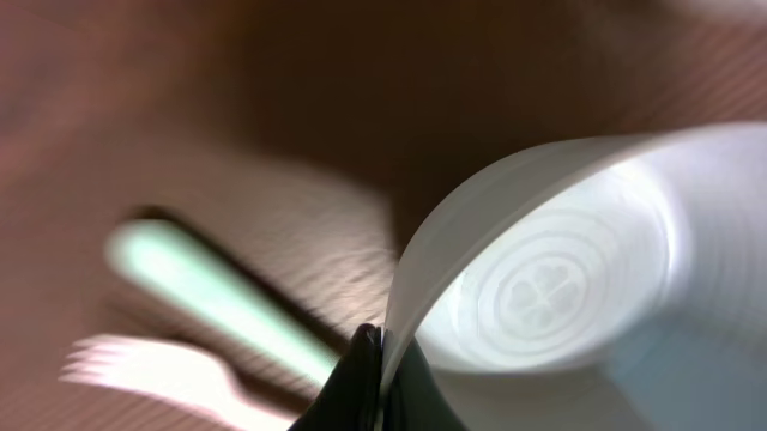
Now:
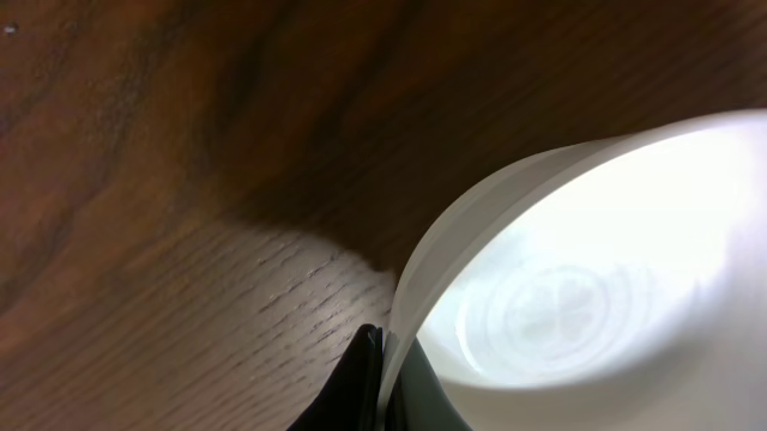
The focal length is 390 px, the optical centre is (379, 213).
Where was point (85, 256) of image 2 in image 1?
out of view
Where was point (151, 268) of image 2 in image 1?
out of view
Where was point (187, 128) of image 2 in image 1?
out of view
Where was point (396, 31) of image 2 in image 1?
out of view
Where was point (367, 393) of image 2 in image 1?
on the gripper
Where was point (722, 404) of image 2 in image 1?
out of view
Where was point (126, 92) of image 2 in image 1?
out of view
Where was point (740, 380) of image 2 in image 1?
out of view
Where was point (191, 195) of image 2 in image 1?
out of view
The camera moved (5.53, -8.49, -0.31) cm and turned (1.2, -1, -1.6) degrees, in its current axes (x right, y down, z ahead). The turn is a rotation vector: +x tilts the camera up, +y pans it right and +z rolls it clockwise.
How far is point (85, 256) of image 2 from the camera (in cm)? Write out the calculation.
In image 1: out of view, so can't triangulate
Estimated depth ≈ 11.2 cm
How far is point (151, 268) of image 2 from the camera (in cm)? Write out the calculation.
In image 1: out of view, so can't triangulate
Estimated depth ≈ 11.3 cm
